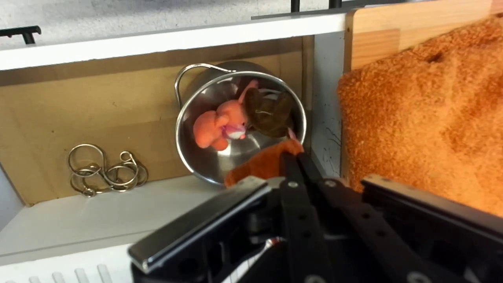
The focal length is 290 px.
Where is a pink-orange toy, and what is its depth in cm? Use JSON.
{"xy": [221, 124], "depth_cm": 27.3}
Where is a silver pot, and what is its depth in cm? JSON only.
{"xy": [208, 162], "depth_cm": 28.4}
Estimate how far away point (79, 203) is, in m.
0.312
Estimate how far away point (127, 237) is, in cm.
25.5
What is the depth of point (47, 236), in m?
0.267
